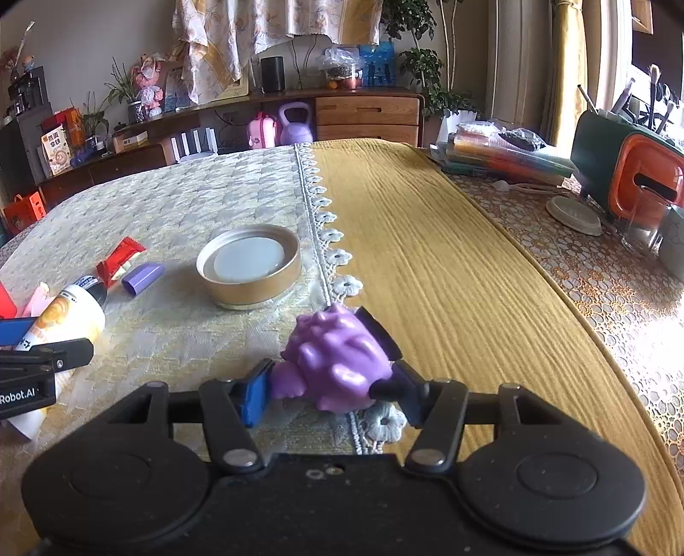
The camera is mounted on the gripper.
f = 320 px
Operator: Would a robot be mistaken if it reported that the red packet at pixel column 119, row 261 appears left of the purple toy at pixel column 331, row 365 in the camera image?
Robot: no
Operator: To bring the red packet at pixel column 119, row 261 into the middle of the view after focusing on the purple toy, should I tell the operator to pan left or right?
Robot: left
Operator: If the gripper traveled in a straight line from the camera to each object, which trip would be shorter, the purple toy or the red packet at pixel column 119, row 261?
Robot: the purple toy
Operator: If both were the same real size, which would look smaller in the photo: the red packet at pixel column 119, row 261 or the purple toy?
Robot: the red packet
